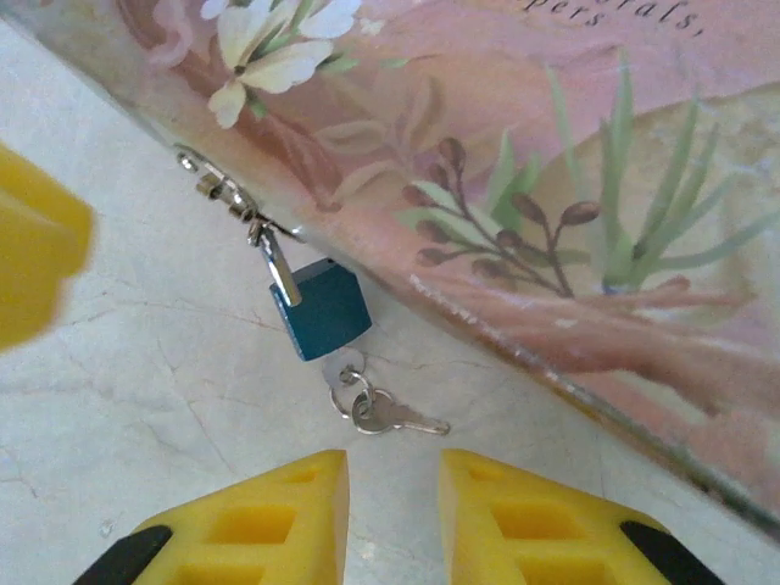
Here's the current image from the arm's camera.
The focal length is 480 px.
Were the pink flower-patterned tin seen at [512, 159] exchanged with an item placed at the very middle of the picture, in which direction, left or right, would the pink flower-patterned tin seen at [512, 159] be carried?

Left.

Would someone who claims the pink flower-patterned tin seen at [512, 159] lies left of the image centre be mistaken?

Yes.

